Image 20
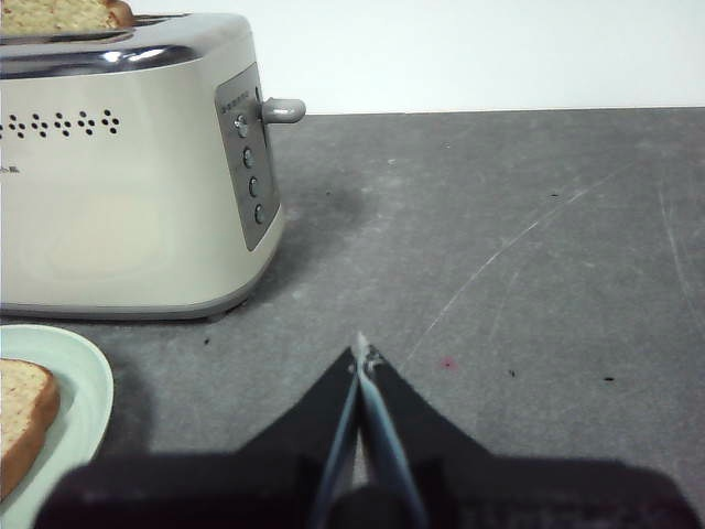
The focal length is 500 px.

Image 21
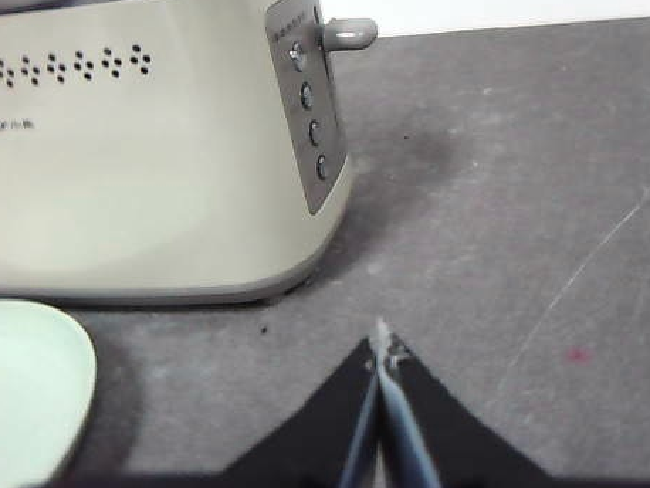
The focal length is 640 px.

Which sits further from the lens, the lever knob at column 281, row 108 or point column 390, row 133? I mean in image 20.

point column 390, row 133

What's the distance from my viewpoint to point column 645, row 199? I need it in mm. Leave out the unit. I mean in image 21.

376

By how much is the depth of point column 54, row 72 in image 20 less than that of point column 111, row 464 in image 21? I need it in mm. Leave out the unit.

39

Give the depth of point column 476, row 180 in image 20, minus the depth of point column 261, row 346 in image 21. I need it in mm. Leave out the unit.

191

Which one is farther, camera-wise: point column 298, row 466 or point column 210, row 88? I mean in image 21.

point column 210, row 88

